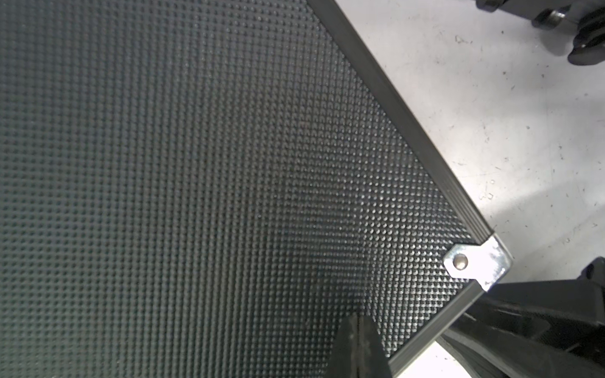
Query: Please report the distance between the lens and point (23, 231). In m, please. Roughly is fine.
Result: about 0.09 m
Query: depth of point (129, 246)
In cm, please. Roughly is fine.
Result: about 9 cm
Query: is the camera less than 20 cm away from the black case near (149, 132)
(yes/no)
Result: yes
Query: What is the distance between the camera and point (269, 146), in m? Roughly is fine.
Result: about 0.08 m
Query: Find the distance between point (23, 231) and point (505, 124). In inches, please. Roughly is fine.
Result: about 8 in
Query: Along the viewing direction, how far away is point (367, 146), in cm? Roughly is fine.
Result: about 8 cm
